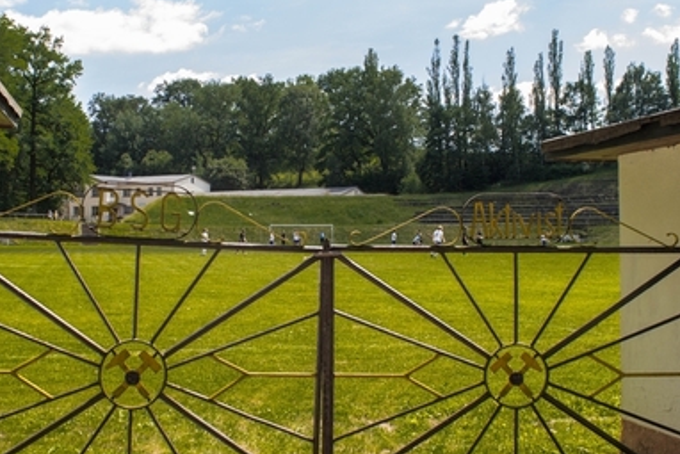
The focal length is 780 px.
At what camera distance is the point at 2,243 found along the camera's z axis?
37638 millimetres

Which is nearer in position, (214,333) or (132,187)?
(132,187)

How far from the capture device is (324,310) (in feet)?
17.6

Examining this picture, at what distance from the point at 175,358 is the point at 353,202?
2437 inches

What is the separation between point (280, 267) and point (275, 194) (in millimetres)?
50502

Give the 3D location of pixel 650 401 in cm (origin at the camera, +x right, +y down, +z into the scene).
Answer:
(248, 139, 647)

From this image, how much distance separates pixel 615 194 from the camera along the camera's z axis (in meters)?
63.2

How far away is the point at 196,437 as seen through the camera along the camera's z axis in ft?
24.3

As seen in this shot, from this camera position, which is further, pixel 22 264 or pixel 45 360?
pixel 22 264

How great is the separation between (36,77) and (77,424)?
4964cm

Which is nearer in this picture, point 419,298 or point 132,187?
point 132,187

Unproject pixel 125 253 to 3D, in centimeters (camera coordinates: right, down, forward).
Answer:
(-957, 119, 3427)

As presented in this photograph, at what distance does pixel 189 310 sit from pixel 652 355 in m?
11.1

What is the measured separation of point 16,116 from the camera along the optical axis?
6.46 meters

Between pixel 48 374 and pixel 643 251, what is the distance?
7403mm

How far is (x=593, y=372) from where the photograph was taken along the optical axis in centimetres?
1058

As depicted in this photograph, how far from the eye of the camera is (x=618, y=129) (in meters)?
6.19

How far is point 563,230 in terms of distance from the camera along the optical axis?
5.84 metres

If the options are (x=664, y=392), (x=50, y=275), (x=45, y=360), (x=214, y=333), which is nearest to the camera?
(x=664, y=392)

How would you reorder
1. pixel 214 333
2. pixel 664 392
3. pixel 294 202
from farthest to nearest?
pixel 294 202
pixel 214 333
pixel 664 392

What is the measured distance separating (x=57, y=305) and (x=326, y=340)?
470 inches

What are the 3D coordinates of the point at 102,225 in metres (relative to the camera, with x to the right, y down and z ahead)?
(-1.68, -0.01, 5.41)

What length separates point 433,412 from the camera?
28.2 feet
